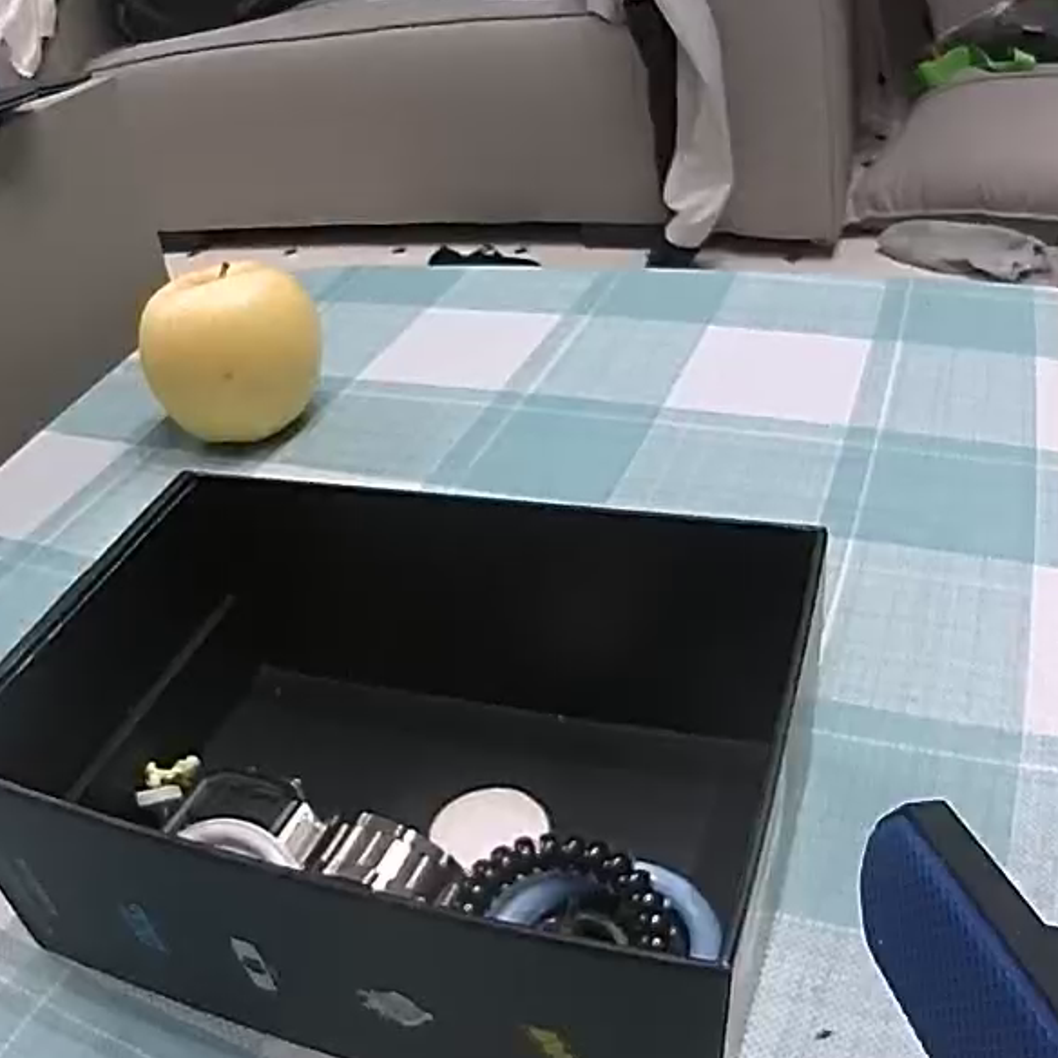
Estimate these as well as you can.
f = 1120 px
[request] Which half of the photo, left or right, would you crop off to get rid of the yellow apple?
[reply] left
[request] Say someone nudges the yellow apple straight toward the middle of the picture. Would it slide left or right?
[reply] right
